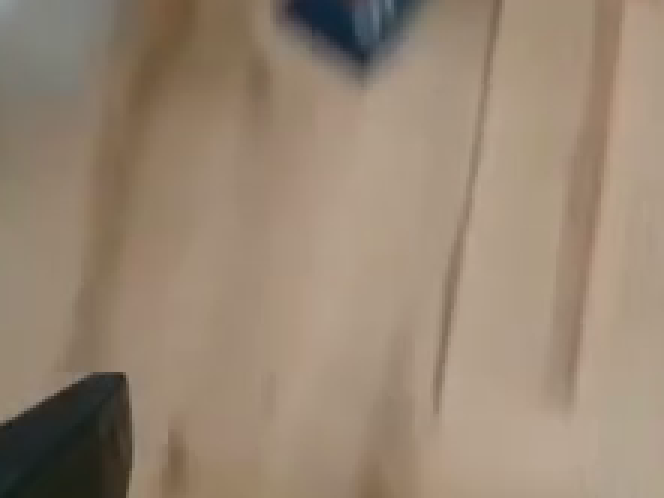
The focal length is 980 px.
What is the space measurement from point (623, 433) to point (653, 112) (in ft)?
0.37

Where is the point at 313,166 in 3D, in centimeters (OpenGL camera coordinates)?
(-0.7, 2.9, -34.8)

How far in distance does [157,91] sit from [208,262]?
0.227ft

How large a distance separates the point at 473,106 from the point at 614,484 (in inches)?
5.43

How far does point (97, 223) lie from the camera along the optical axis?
350mm

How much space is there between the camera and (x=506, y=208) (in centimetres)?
33.9

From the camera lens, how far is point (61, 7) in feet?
1.07

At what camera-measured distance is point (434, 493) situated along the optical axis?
1.043ft

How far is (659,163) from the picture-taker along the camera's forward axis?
338 mm

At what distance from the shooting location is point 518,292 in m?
0.33

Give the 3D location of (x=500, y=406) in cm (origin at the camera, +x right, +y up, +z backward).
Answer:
(5.6, -5.2, -32.3)

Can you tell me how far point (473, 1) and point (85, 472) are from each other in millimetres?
300

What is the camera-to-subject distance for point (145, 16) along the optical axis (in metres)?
0.37

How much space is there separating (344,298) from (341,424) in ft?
0.14

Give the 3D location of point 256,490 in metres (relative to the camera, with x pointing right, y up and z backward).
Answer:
(-0.025, -0.080, -0.322)

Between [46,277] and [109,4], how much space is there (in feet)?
0.34

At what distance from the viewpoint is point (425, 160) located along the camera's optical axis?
0.35 metres

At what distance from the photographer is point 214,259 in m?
0.34
